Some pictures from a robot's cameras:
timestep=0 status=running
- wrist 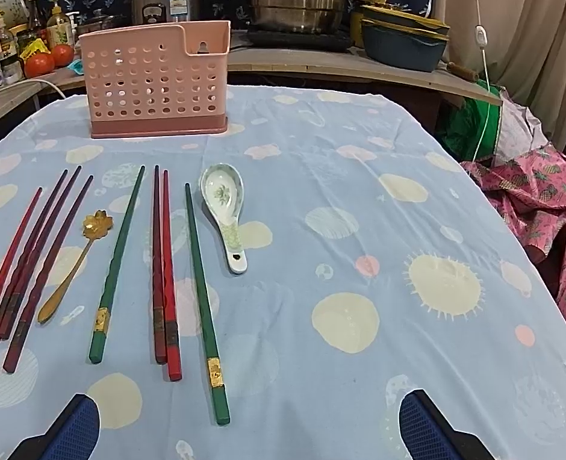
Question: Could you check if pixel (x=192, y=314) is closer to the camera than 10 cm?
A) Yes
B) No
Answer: B)

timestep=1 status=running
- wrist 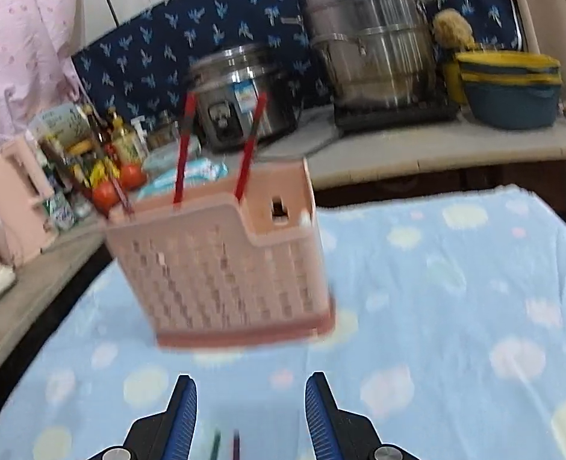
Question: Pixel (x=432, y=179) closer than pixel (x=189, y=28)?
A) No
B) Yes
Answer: B)

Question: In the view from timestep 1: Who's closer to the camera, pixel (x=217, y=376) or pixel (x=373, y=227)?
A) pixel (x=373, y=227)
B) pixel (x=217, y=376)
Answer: B)

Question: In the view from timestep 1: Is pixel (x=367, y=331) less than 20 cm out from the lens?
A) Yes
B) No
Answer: B)

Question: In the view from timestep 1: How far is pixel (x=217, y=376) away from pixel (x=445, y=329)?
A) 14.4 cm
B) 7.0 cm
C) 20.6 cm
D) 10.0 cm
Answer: C)

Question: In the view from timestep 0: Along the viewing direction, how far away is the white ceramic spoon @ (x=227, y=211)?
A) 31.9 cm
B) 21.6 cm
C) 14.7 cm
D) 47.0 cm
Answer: A)

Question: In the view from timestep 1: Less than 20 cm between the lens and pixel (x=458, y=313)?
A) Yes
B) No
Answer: B)

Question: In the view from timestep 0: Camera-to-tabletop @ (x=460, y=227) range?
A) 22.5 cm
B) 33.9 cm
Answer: B)

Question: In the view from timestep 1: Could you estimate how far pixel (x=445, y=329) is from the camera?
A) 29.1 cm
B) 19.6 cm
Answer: A)

